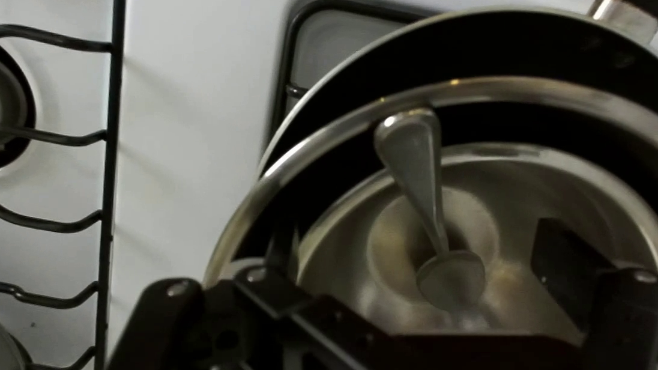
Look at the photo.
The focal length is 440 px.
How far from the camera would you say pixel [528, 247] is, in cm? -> Approx. 24.6 cm.
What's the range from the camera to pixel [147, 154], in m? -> Approx. 0.294 m.
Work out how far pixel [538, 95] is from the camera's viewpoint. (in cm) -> Approx. 13.9 cm.
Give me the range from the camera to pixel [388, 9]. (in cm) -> Approx. 26.8 cm.
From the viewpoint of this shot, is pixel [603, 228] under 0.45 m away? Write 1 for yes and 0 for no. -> 1
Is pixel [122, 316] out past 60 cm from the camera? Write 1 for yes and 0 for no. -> 0
